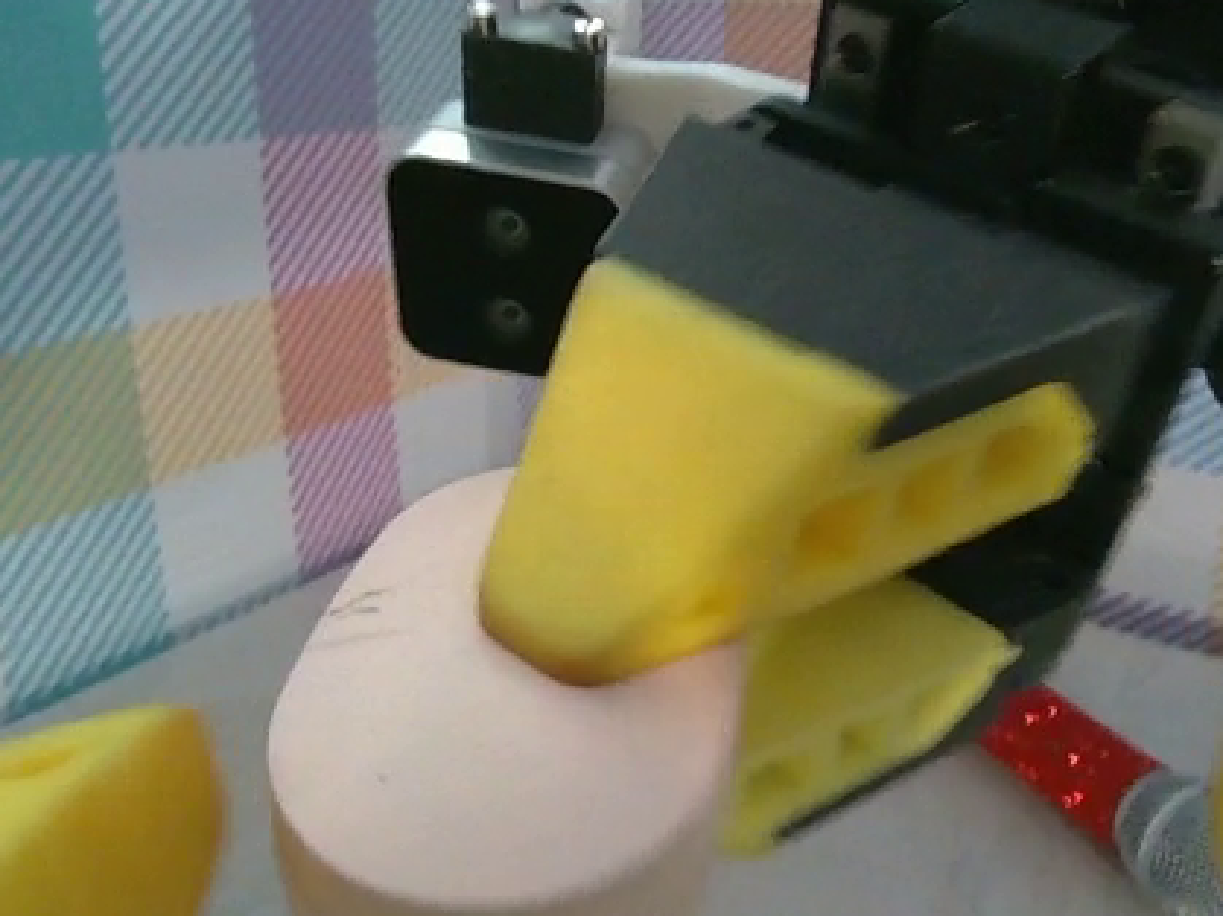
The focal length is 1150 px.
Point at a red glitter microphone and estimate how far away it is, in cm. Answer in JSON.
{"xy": [1122, 800], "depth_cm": 44.3}
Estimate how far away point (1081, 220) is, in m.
0.13
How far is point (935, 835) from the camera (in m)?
0.47
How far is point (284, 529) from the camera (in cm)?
68.4
